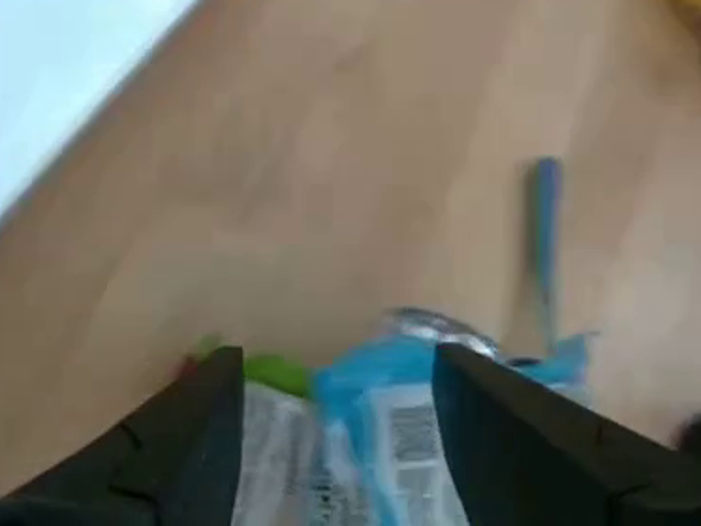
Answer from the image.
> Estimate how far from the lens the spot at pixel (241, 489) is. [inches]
Maybe 5.7 in.
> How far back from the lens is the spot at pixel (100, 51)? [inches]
Around 6.5 in.
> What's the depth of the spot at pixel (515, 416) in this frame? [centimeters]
7.9 cm, roughly.
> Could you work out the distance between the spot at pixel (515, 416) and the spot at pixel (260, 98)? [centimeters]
roughly 14.6 cm
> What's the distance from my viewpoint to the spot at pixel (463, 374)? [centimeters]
9.3 cm or so.
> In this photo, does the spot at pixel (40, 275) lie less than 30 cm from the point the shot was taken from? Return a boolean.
true
